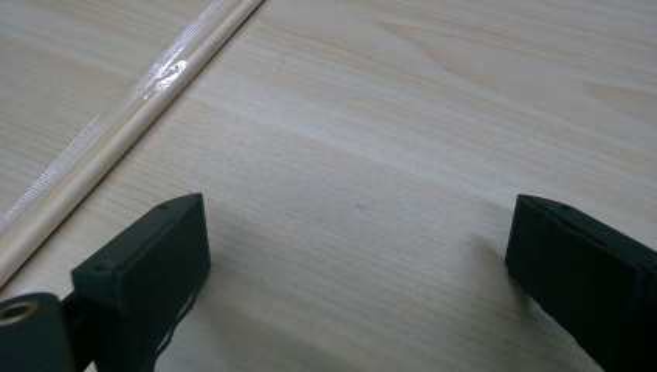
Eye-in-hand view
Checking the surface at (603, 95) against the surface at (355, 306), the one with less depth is the surface at (355, 306).
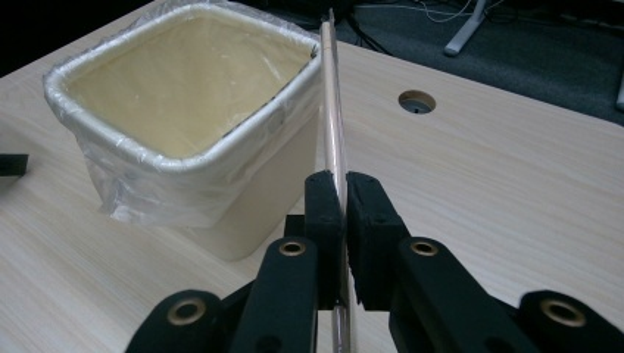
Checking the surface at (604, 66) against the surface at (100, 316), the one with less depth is the surface at (100, 316).
